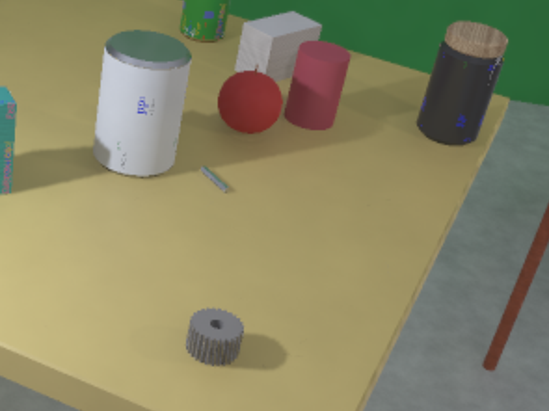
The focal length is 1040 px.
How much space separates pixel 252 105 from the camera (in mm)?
994

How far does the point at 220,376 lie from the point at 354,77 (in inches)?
22.62

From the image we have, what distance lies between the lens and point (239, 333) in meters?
0.714

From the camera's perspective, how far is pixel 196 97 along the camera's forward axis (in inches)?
42.53

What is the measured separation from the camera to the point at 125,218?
33.66 inches

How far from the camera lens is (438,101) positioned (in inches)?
42.22

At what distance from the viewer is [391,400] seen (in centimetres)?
211.2

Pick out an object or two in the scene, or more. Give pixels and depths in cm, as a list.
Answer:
- jar (462, 82): 105.3 cm
- cylinder (317, 84): 104.0 cm
- can (140, 103): 87.5 cm

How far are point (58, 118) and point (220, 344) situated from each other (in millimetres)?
371

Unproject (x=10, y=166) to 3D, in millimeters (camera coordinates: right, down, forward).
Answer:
(-215, -33, 839)

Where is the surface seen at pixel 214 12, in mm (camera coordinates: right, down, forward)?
(-68, -217, 1189)

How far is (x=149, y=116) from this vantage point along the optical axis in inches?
34.74

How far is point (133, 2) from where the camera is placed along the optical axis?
127.8 cm
